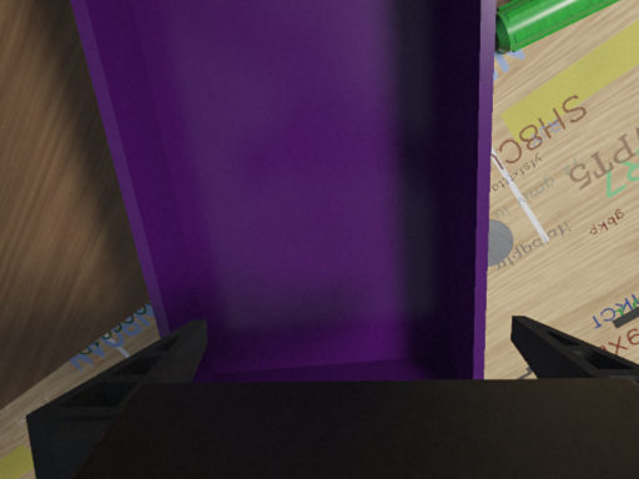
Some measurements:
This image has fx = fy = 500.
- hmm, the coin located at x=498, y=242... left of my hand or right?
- My answer: right.
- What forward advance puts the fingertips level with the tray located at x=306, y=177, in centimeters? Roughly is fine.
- Around 7 cm forward.
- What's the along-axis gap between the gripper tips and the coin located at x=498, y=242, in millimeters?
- About 81 mm.
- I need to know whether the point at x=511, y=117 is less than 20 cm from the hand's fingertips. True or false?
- true
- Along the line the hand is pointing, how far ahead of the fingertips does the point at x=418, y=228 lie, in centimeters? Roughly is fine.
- Close to 8 cm.
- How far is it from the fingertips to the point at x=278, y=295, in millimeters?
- Close to 93 mm.
